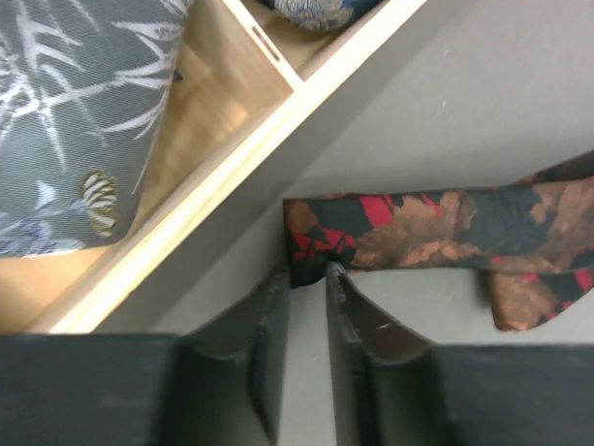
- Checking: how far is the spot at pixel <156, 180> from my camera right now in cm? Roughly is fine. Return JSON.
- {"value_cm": 13}
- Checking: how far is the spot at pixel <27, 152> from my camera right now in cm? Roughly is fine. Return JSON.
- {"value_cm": 7}
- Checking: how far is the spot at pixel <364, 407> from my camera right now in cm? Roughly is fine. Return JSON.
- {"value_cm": 5}
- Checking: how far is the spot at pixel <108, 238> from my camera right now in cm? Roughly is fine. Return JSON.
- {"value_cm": 9}
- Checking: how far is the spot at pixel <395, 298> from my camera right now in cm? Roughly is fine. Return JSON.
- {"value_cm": 17}
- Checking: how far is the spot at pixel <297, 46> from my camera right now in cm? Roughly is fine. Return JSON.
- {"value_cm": 14}
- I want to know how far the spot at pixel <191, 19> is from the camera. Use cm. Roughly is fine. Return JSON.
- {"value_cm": 11}
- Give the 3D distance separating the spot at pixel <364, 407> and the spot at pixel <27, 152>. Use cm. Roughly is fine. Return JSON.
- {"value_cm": 8}
